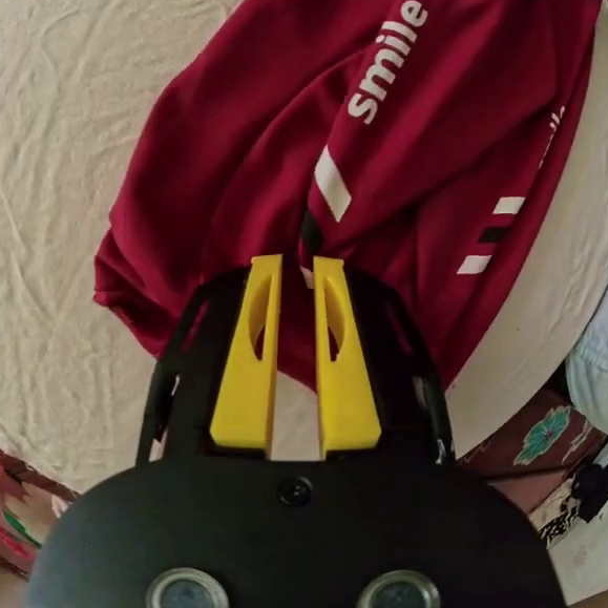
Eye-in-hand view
Question: depth from camera for the spot at pixel (349, 200)
Measure in metres. Roughly is fine. Leave out the unit.
Answer: 0.16

Question: depth from camera for the spot at pixel (462, 424)
Measure in metres. Roughly is fine. Leave out the unit.
Answer: 0.29

Question: depth from camera for the spot at pixel (163, 20)
Measure in metres. Roughly is fine. Leave out the unit.
Answer: 0.13

Question: depth from camera for the spot at pixel (341, 233)
Measure in metres. Roughly is fine. Leave out the unit.
Answer: 0.17

Question: depth from camera for the spot at pixel (175, 293)
Measure in metres. Roughly is fine. Leave out the unit.
Answer: 0.17

Question: depth from camera for the spot at pixel (225, 235)
Measure in metres. Roughly is fine. Leave out the unit.
Answer: 0.17

Question: Depth of the spot at pixel (57, 159) from the viewer, in metres? Roughly is fine. Leave out the unit.
Answer: 0.15

